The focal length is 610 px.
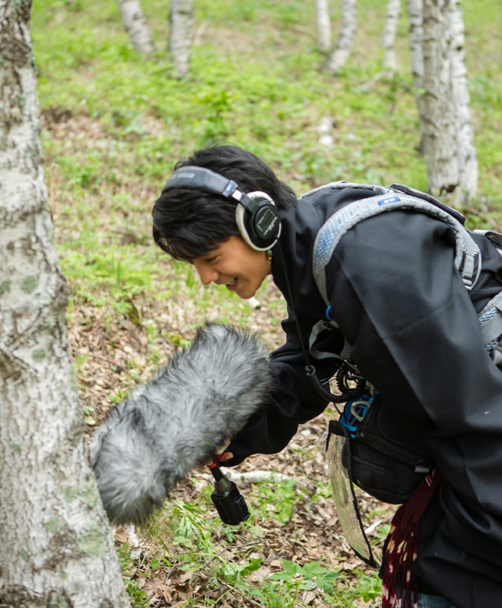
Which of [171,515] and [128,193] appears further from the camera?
[128,193]

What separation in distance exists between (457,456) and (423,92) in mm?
7313

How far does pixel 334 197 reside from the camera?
84.2 inches

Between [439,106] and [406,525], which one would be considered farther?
[439,106]

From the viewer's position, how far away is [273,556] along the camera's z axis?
3355mm

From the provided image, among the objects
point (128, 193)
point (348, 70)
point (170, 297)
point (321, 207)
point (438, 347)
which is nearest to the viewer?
point (438, 347)

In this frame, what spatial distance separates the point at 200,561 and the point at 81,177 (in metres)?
4.91

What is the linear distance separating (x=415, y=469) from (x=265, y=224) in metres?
1.00

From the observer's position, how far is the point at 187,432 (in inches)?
80.3

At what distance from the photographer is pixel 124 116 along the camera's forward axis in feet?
28.4

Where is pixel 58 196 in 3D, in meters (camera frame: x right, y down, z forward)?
(-1.96, -1.10, 6.21)

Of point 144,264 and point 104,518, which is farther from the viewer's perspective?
point 144,264

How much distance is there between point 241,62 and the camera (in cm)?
1320

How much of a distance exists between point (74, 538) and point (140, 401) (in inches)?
19.8

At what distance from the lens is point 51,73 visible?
9.95 m

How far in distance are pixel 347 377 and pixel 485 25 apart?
21.7 metres

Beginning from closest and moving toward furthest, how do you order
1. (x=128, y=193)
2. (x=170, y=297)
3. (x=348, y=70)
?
1. (x=170, y=297)
2. (x=128, y=193)
3. (x=348, y=70)

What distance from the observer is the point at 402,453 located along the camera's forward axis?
2141mm

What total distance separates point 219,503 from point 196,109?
791 centimetres

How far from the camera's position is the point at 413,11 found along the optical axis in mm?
11172

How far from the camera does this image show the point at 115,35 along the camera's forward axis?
13.6 meters

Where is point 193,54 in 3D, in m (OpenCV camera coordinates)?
(-1.22, -5.29, 12.90)

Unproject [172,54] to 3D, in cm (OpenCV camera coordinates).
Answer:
(-144, -460, 1123)
